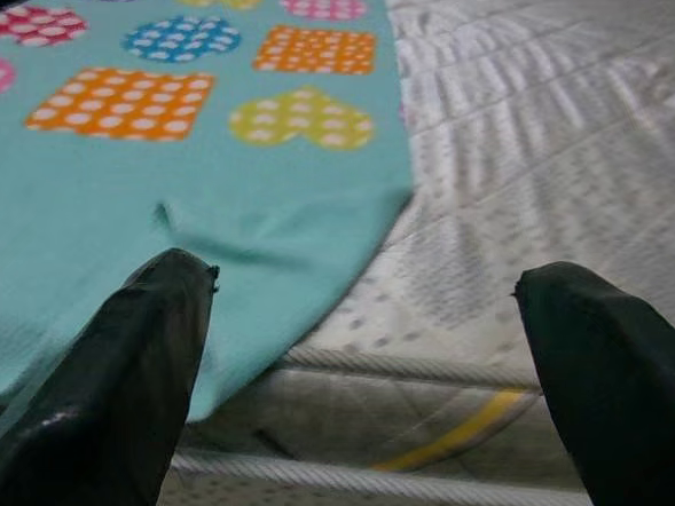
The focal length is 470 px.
- measured depth of pixel (423, 406): 23.8 cm.
- pixel (151, 348) to pixel (144, 196) straight line: 27.9 cm.
- distance camera to pixel (65, 166): 34.1 cm.
